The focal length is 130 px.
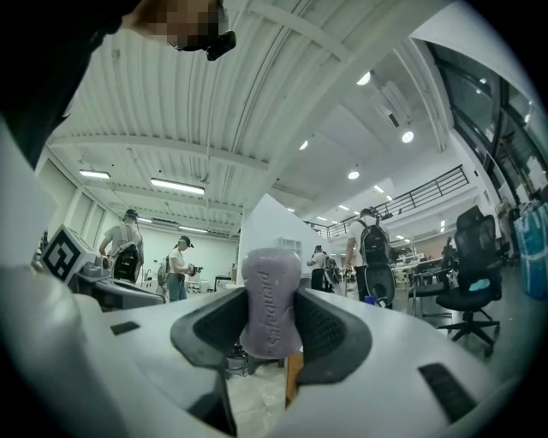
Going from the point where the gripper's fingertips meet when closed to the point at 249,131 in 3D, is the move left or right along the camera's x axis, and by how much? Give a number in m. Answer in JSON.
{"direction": "left", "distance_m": 0.316}

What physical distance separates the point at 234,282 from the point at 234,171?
8.074 ft

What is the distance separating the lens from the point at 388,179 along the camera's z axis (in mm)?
4542

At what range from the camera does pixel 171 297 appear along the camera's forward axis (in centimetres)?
160.3

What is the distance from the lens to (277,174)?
2.002 metres

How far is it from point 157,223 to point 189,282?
279.2 centimetres

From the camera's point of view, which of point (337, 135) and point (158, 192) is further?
point (337, 135)

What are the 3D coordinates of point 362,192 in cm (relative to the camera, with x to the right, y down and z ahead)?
(450.5, -156.1, 571.7)

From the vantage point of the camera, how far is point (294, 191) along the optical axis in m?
6.969

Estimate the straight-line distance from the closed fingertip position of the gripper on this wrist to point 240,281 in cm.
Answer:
286.9

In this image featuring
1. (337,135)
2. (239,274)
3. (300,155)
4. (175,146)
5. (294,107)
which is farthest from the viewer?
(300,155)

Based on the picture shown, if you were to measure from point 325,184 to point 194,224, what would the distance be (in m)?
6.344

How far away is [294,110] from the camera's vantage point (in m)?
1.216

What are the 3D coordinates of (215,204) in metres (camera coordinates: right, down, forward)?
(-1.551, -0.519, 3.230)

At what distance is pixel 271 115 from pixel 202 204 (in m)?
2.751

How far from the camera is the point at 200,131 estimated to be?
4.676ft

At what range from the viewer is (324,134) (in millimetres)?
3968

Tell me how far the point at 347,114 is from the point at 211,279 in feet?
25.765

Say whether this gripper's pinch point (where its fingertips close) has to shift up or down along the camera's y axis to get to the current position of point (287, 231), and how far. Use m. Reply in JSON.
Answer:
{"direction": "down", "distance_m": 0.208}

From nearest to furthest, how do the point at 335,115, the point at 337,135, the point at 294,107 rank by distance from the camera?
1. the point at 294,107
2. the point at 335,115
3. the point at 337,135

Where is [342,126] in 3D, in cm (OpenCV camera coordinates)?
(237.9, -340.6, 356.7)

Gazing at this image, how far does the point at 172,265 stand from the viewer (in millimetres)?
1707

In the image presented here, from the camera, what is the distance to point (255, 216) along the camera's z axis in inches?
142.23

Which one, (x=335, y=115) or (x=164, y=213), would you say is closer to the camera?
(x=335, y=115)

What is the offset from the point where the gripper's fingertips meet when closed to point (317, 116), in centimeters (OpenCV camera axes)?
(46.3, -117.8, 98.5)

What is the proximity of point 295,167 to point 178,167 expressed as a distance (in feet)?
15.198

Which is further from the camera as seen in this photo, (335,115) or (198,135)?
(335,115)
